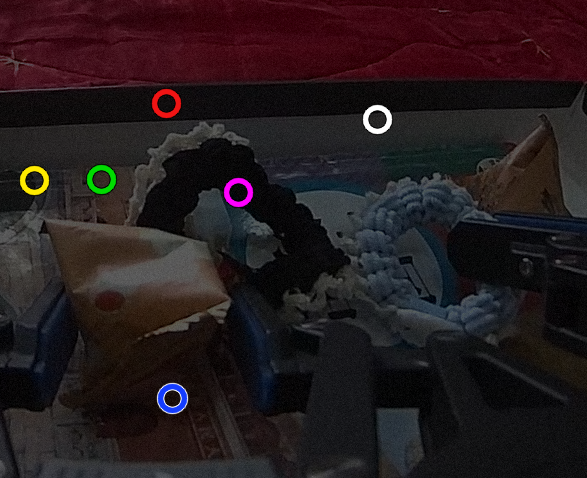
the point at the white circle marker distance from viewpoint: 25.9 centimetres
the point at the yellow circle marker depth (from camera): 20.9 centimetres
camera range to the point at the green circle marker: 21.8 centimetres
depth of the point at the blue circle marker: 16.6 centimetres
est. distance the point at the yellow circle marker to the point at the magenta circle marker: 7.8 centimetres
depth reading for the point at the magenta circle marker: 19.4 centimetres
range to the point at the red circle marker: 22.0 centimetres
